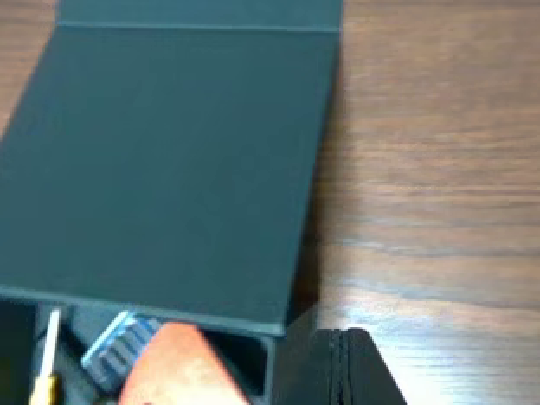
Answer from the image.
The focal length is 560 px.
1. Depth estimate for the surface at (66, 203), please. Measure in centimeters.
32.9
2. is the surface at (18, 295) further away than 20 cm from cam
Yes.
3. How far away does the surface at (198, 322) sit from the point where this was shot (centimeters)?
28.3
4. Distance of the surface at (281, 326) from camera < 40 cm?
Yes.
5. how much farther is the surface at (122, 194) compared to the surface at (359, 392)
Measure in centimeters.
24.8
